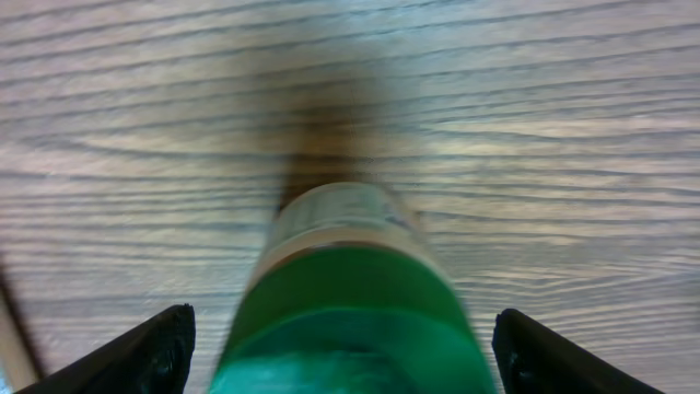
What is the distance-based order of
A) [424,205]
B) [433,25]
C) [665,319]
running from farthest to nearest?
[665,319] > [424,205] > [433,25]

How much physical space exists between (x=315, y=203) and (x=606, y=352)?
0.547 ft

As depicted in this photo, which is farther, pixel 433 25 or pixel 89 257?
pixel 89 257

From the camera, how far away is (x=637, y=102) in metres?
0.138

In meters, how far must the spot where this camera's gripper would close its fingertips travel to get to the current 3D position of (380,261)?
0.020

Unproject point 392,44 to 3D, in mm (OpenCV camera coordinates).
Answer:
(17, -55, 130)

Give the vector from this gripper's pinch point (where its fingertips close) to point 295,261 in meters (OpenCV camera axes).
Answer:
(-0.014, -0.017, 0.004)

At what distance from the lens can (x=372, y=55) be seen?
0.430 feet

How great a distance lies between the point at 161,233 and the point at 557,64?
0.173 meters

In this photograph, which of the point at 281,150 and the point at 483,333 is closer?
the point at 281,150

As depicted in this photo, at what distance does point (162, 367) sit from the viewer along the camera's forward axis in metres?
0.080

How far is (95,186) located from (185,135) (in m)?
0.045

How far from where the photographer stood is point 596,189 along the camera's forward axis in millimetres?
149

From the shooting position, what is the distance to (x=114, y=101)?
0.134m

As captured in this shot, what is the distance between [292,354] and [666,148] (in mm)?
167

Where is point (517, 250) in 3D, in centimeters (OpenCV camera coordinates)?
(7.6, 2.4, 15.7)

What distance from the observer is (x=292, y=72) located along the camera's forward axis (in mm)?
132

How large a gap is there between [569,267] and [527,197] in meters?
0.042

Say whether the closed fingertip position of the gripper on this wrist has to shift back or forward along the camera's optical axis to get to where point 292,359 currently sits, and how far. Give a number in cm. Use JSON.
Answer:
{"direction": "back", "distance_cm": 2.0}

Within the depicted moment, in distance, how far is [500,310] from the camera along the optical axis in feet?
0.548

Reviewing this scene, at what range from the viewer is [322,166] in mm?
144

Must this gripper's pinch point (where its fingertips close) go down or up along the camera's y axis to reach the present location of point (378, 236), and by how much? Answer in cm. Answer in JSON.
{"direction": "up", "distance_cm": 2.2}

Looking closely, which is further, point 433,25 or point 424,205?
point 424,205

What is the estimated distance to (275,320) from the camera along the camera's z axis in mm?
79

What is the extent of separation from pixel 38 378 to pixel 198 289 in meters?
0.097

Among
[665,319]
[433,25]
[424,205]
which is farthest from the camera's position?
[665,319]

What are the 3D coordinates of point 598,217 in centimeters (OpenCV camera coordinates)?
(11.0, 0.9, 15.3)
